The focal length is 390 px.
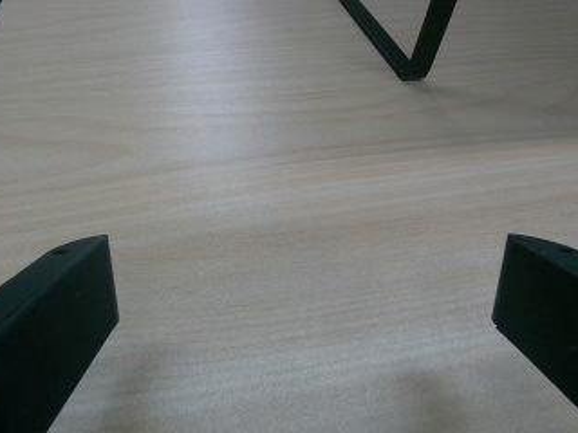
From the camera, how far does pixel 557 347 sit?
0.077 m

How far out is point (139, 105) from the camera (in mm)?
192

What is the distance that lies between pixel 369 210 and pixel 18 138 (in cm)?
15.7

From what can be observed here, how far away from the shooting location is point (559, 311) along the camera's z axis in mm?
76

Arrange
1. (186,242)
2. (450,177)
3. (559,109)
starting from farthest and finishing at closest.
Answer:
(559,109), (450,177), (186,242)

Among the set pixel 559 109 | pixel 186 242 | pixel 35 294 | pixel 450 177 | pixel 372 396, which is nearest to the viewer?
pixel 35 294

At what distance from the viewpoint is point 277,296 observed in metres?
0.130

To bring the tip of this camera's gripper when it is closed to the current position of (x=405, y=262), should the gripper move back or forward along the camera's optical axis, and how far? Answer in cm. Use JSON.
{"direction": "forward", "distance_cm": 3.0}

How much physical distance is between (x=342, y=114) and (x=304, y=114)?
19 mm

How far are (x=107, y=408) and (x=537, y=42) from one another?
1.064 ft

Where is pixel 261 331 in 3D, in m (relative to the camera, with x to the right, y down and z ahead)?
(-0.009, 0.036, 0.122)

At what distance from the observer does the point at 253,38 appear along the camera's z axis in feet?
0.808

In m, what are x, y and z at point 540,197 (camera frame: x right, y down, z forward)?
(0.108, -0.008, 0.172)

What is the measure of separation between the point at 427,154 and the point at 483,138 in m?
0.035

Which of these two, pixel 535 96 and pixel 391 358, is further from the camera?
pixel 535 96

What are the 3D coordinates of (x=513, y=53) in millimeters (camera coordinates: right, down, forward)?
(146, -106, 260)

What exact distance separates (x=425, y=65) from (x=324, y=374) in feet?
0.588

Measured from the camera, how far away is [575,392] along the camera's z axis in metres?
0.074

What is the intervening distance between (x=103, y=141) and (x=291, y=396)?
13.5 cm

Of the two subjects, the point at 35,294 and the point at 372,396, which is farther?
the point at 372,396

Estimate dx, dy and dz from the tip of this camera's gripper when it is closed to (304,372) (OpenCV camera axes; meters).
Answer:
(0.000, 0.038, 0.001)

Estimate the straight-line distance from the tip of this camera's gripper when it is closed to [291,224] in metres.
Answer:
0.037

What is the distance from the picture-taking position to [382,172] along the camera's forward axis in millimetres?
174

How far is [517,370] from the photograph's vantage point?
121mm

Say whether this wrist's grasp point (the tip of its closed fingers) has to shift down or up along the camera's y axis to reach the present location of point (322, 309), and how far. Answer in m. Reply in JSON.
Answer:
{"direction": "down", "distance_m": 0.023}

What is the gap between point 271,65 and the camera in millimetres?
226

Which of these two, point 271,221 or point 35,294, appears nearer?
point 35,294
